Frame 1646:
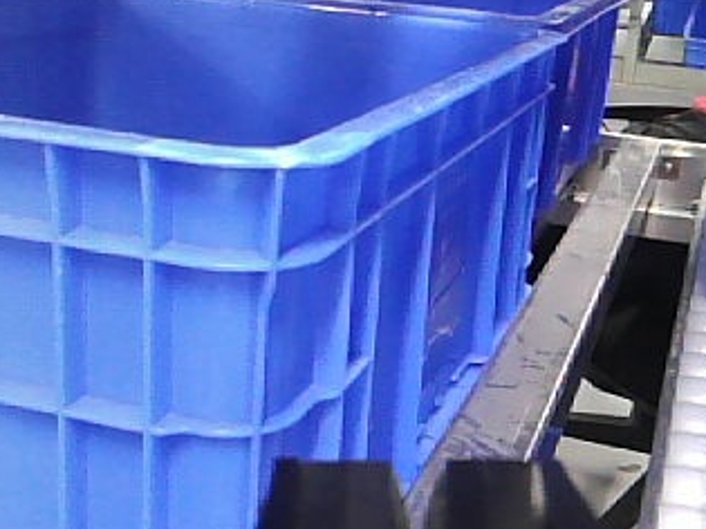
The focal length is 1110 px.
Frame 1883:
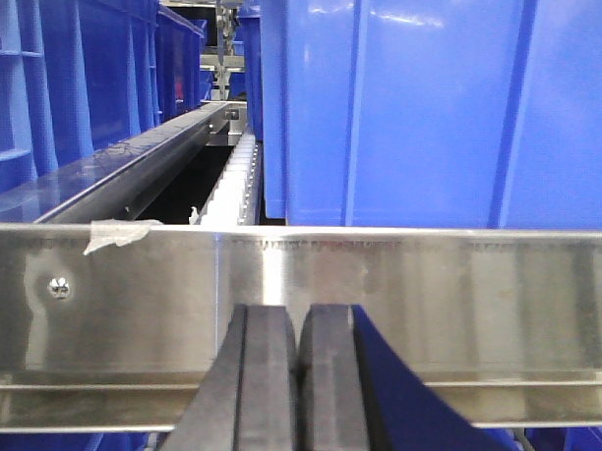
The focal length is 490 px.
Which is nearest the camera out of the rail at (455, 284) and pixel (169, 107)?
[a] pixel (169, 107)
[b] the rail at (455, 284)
b
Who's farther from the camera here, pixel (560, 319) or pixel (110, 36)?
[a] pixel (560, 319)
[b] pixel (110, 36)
b
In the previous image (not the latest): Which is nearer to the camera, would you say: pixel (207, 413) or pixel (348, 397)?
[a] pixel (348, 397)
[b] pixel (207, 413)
b
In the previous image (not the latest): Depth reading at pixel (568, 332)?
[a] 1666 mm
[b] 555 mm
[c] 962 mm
b
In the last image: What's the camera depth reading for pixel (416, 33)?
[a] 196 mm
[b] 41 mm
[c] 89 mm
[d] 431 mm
a
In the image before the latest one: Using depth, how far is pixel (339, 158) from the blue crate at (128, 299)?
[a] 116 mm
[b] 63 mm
b
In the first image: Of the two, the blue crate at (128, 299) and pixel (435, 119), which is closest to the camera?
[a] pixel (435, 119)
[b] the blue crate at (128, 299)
b
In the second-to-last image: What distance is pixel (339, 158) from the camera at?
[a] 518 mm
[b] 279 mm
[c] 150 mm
b
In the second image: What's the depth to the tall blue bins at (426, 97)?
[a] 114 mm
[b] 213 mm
b
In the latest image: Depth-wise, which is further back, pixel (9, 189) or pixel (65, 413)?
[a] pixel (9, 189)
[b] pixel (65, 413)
a
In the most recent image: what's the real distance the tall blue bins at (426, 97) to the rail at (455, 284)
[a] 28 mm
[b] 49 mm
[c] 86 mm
c
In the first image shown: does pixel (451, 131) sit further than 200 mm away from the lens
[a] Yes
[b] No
a
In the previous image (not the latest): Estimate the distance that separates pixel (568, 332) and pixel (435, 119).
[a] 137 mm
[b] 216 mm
b
